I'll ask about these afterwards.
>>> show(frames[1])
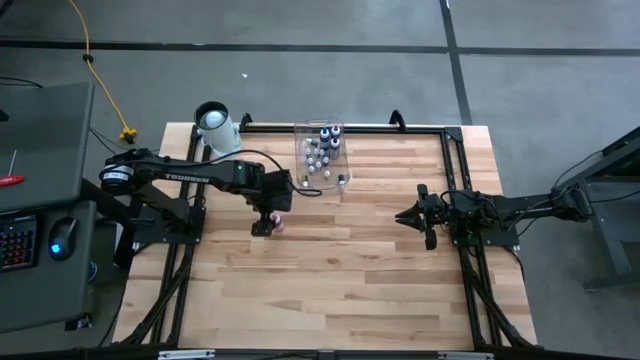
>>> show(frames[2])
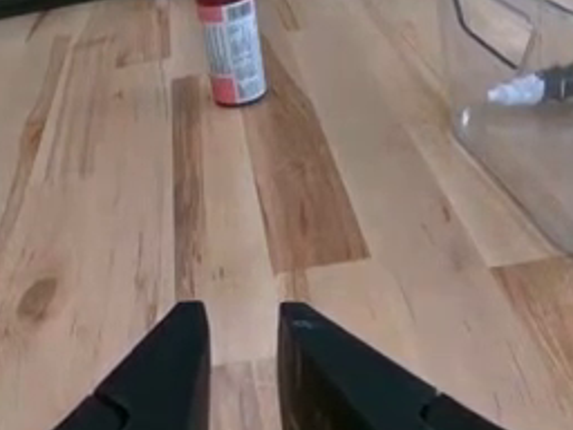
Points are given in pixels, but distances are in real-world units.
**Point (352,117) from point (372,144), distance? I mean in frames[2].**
approx. 33 millimeters

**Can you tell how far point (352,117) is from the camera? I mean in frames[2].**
approx. 435 millimeters

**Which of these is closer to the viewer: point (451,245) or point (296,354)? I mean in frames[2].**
point (296,354)

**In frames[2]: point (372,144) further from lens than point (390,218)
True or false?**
true

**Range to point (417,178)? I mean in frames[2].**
approx. 377 millimeters

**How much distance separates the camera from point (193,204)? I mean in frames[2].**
approx. 378 millimeters

